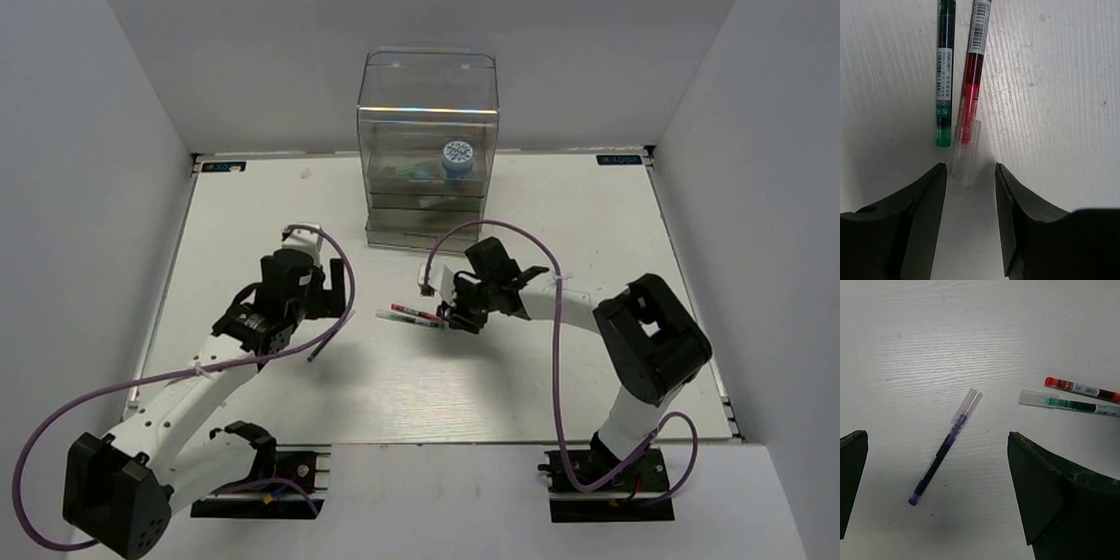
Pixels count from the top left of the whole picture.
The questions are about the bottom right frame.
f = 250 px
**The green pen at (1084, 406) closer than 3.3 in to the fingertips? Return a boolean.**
false

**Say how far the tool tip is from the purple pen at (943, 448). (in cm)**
Approximately 12.4 cm.

